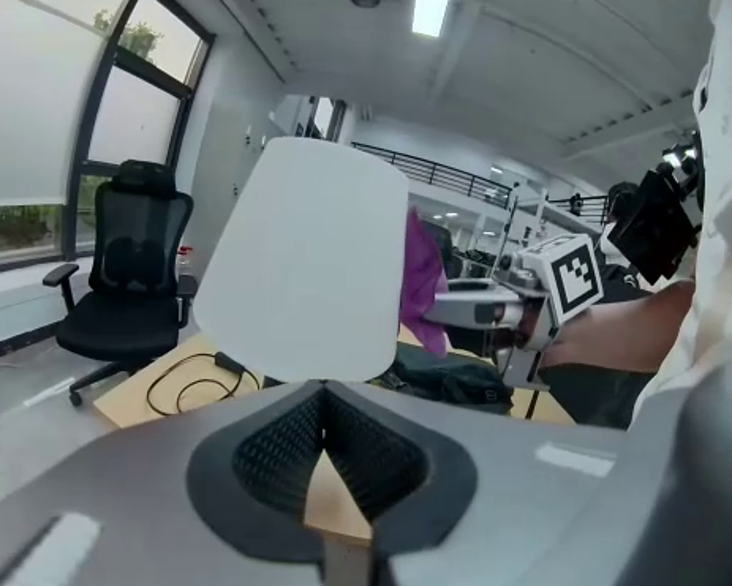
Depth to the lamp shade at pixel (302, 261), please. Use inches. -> 6.3 in.
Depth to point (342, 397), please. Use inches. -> 3.7 in.
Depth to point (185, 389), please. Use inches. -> 11.6 in.
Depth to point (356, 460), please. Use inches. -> 3.4 in.
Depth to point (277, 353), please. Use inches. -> 6.2 in.
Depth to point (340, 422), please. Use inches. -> 3.7 in.
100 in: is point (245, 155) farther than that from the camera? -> No.
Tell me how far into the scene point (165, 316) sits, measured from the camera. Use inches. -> 34.7 in.
